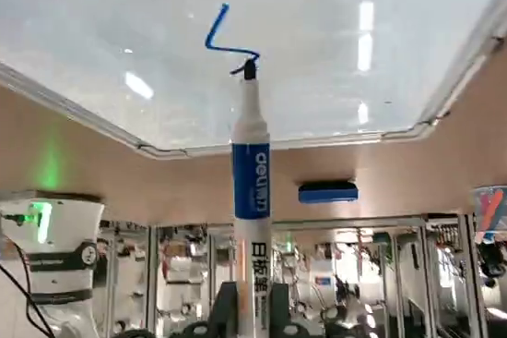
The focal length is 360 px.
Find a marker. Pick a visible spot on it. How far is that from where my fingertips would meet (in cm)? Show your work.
Where the fingertips would meet: pixel (256, 301), depth: about 15.6 cm
Marker: pixel (250, 138), depth: about 12.2 cm
Forward = object depth - fingertip depth = 12.2 - 15.6 = -3.4 cm
Right of the fingertips: about 0.0 cm
Down from the fingertips: about -6.6 cm
Total distance = sqrt(forward^2 + right^2 + down^2) = sqrt((-3.4)^2 + 0.0^2 + (-6.6)^2) = 7.4 cm
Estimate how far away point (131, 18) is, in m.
0.175
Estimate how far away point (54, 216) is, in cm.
69.7
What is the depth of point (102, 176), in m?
0.544
